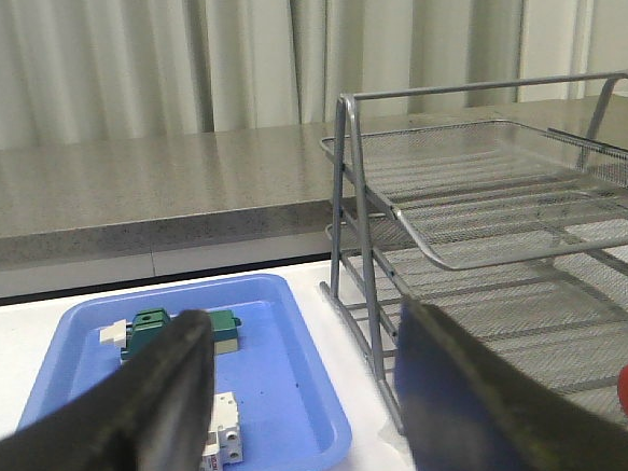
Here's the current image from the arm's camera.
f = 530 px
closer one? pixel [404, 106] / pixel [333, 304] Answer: Pixel [333, 304].
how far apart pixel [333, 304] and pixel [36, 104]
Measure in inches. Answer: About 33.9 inches.
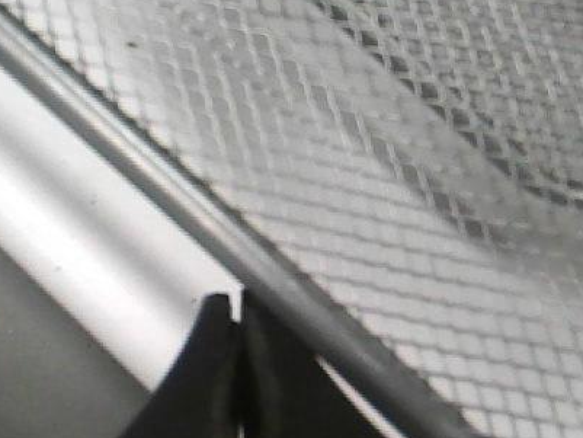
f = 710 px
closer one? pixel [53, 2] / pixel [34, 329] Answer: Pixel [53, 2].
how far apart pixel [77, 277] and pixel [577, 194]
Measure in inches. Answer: About 5.8 inches.
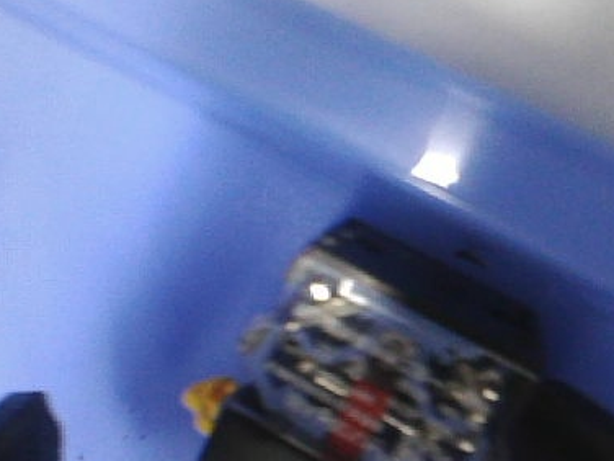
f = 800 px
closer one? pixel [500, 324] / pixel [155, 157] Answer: Pixel [500, 324].
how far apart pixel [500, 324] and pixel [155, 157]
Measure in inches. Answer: About 2.5 inches.
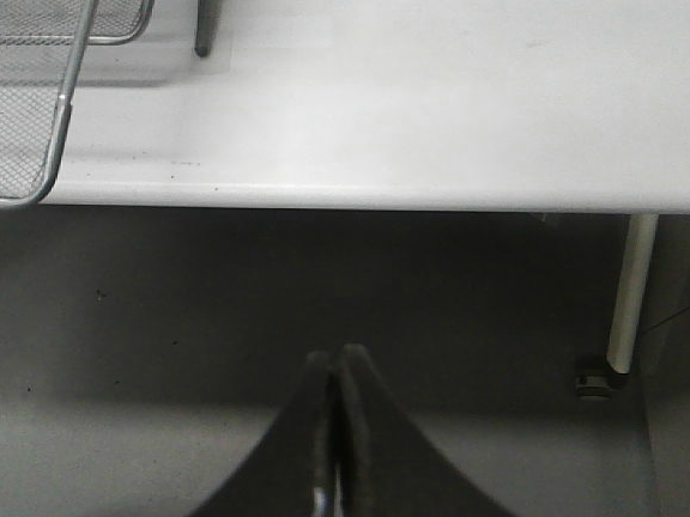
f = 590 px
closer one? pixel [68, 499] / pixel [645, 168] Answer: Pixel [645, 168].
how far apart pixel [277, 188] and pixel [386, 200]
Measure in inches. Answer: About 2.9 inches.
